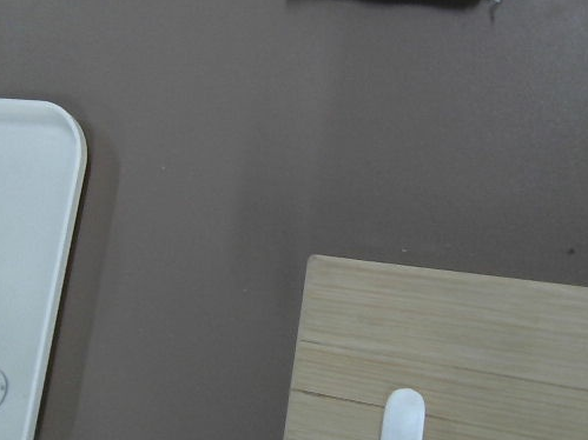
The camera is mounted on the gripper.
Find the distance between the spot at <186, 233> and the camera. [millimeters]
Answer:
approximately 303 mm
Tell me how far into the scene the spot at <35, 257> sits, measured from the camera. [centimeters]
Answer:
approximately 33.0 cm
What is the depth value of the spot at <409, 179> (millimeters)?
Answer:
approximately 268 mm
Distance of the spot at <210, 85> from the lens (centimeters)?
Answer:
approximately 31.1 cm
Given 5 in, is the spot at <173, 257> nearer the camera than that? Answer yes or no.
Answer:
no
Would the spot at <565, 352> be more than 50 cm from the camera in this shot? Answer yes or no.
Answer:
no
